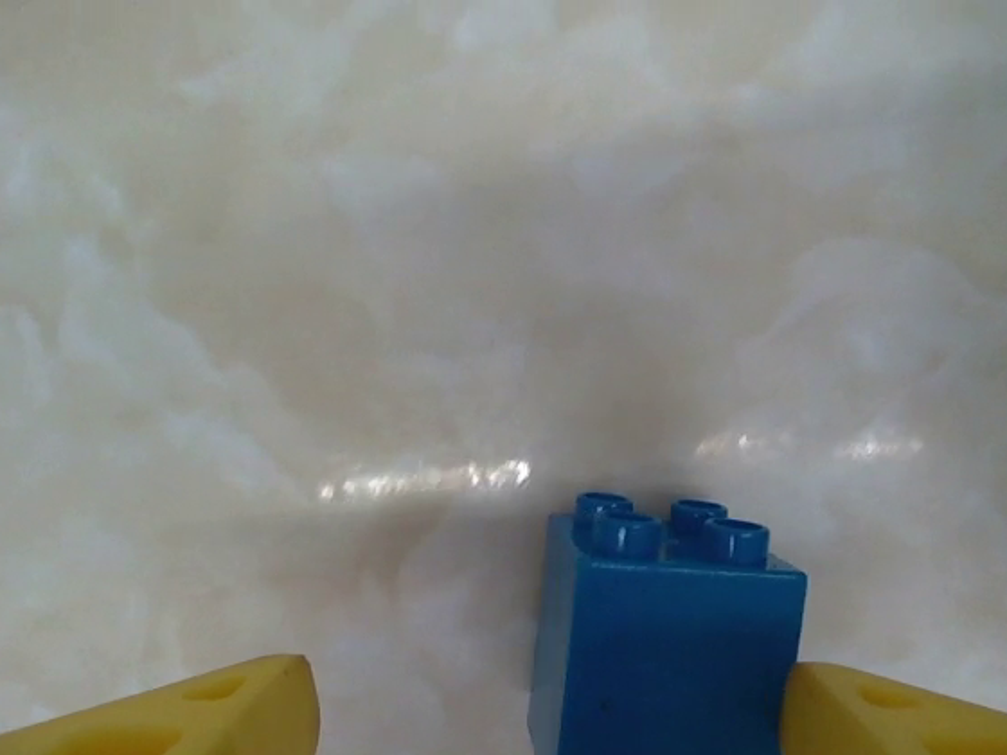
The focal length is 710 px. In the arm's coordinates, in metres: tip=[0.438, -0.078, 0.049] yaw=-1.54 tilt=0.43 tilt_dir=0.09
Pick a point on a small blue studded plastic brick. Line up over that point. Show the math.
Small blue studded plastic brick: at (668, 680)
Where the gripper would land: (550, 681)
Offset right in the image ~ 0.017 m
Offset up in the image ~ 0.000 m
Image right, in the arm's axes = (cos(yaw), sin(yaw)) = (cos(-1.54), sin(-1.54)) = (0.031, -1.000)
Image up, in the arm's axes = (-sin(yaw), cos(yaw)) = (1.000, 0.031)
Move = offset right * image right + offset up * image up = 0.017 * (0.031, -1.000) + 0.000 * (1.000, 0.031) = (0.001, -0.017) m
Target = tip + move = (0.438, -0.078) + (0.001, -0.017) = (0.439, -0.095) m
Length of the move = sqrt(0.001**2 + (-0.017)**2) = 0.017 m
Lined up to begin with (within 0.02 m)? 0.017 < 0.02, so yes
